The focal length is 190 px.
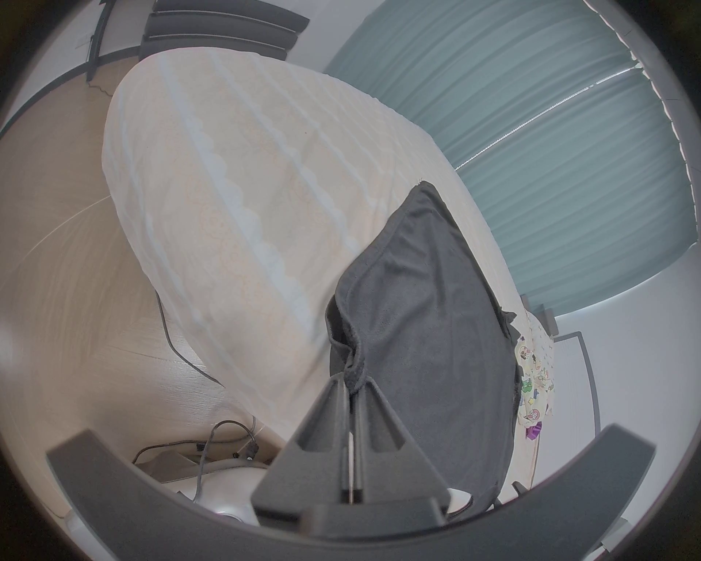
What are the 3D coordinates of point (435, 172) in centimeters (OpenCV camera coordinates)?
(28.3, -35.8, 54.0)

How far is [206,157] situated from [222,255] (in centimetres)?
8.3

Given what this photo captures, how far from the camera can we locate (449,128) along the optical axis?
3.732 feet

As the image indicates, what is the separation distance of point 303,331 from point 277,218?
0.270 feet

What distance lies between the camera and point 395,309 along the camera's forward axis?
16.7 cm

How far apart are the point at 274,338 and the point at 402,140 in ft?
1.908

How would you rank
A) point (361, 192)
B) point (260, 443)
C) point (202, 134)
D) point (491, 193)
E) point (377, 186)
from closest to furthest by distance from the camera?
1. point (202, 134)
2. point (361, 192)
3. point (377, 186)
4. point (260, 443)
5. point (491, 193)

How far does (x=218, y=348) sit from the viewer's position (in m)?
0.112

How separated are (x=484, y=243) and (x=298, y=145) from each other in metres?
0.761

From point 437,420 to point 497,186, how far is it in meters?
1.718

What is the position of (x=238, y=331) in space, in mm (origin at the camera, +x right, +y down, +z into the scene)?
(-69, 32, 107)

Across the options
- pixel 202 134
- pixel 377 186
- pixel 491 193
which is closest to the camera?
pixel 202 134

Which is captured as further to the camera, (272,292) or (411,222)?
(411,222)

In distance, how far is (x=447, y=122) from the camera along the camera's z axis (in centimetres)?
112.4

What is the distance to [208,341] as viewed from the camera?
0.368 ft

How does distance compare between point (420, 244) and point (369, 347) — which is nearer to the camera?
point (369, 347)

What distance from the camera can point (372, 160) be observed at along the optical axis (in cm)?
26.3

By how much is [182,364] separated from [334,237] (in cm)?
48.4

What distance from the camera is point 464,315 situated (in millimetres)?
264

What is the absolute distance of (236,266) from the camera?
0.356 feet

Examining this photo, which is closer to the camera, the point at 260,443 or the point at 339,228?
the point at 339,228

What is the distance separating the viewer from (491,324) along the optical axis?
0.344m

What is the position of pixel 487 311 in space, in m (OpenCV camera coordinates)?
(0.292, 0.064, 0.346)
